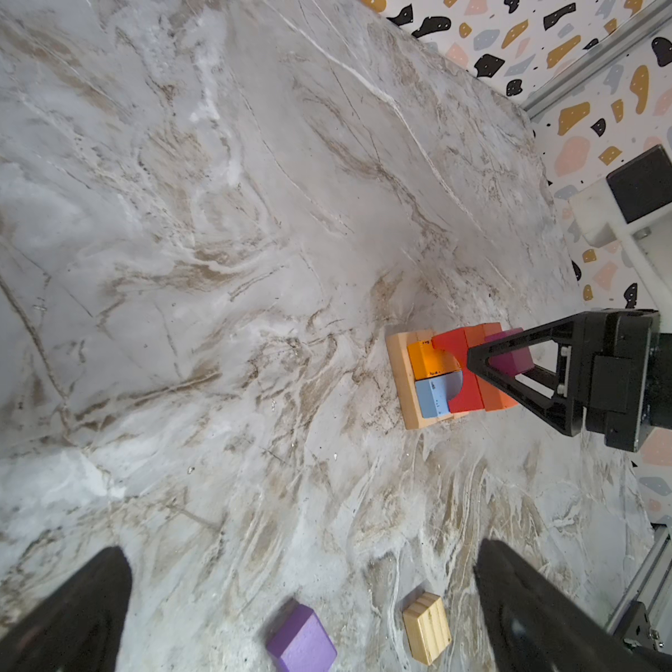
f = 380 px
- How far in the gripper's pointing direction does the magenta block located at [515, 362] lie beyond the fingertips? A rough figure will do.
- 17 centimetres
- lateral delta fingertips to the magenta block located at [515, 362]
A rough figure will do.
- right by 15 centimetres
- What forward advance puts the fingertips level with the orange block located at [433, 362]? A rough figure will do.
- 21 centimetres
- Robot: what's my move to the purple cube located at [302, 649] in my own frame, on all axes? A rough figure will do.
- left by 0 centimetres, down by 14 centimetres, forward by 6 centimetres
- what sideways move puts the gripper in line with the orange block located at [433, 362]? A rough figure will do.
- right by 11 centimetres
